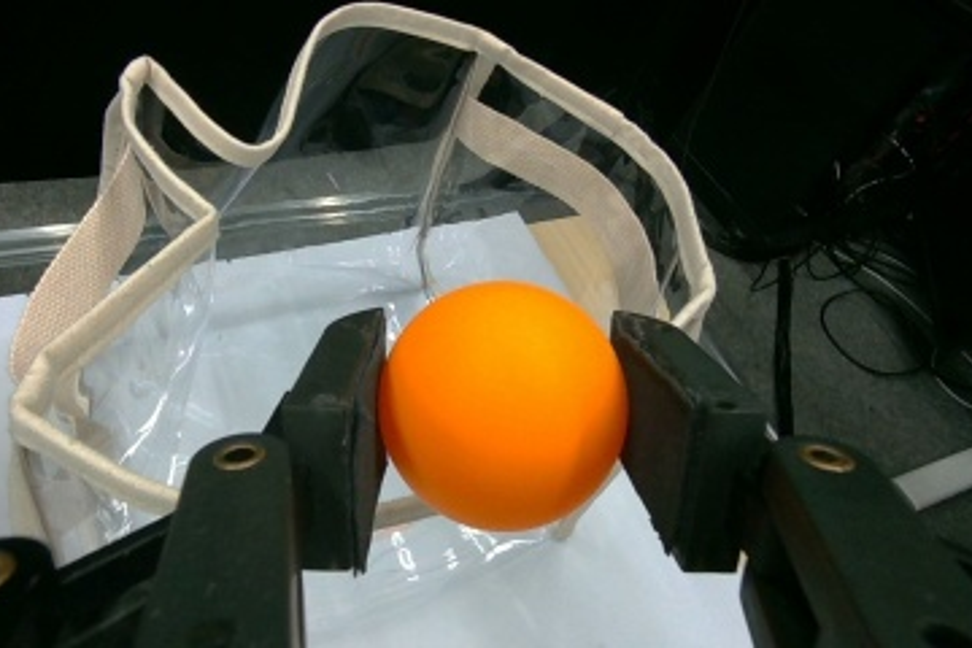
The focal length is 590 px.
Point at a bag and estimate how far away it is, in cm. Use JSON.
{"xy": [436, 174], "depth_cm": 34.2}
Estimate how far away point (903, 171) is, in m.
1.52
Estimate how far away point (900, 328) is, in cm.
149.3
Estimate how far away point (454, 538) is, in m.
0.34
